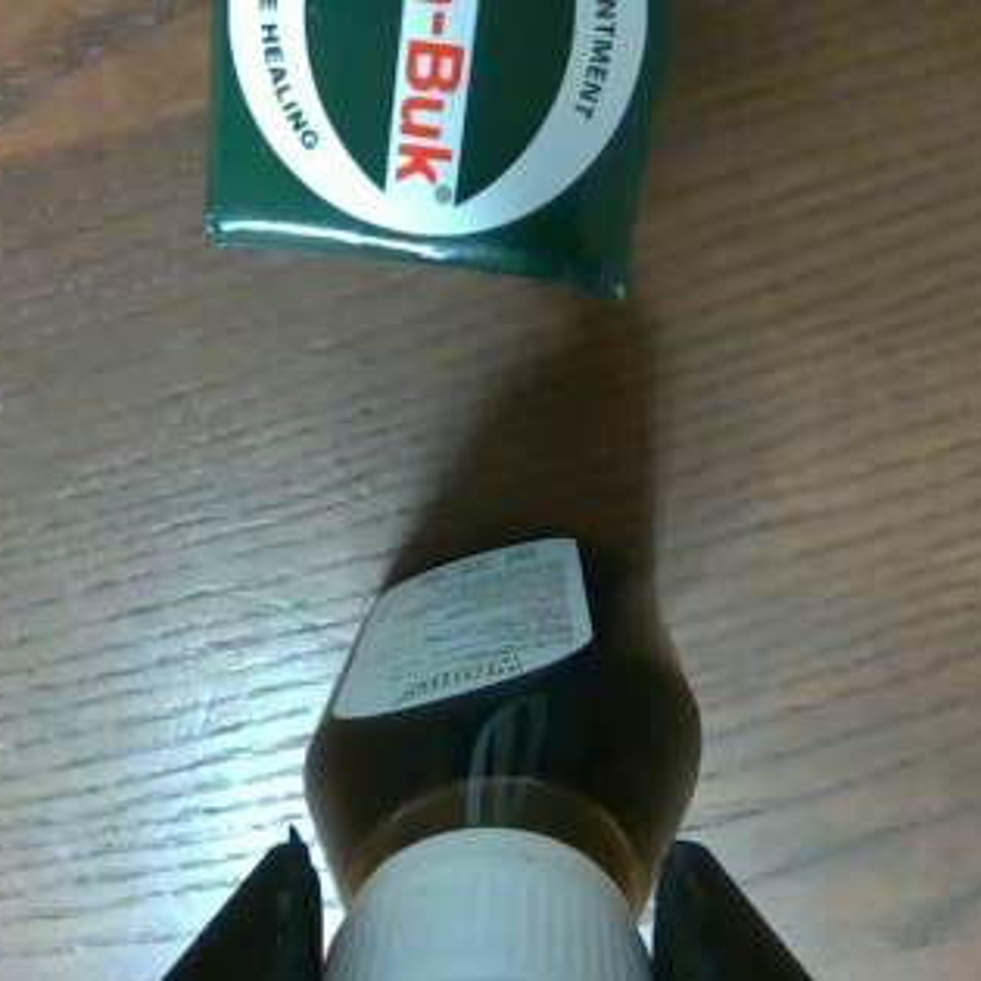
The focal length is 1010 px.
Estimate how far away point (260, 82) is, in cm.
13.6
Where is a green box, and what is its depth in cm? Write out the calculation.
Position in the image: (428, 123)
Opposite edges: (213, 121), (642, 148)
Size in the image = sqrt((642 - 213)^2 + (148 - 121)^2) = 430 px
Actual size ≈ 5.9 cm
Depth = focal length * actual size / size in the image = 1010 * 5.9 / 430 = 13.9 cm
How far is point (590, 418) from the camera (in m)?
0.175
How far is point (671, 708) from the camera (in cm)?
12.7
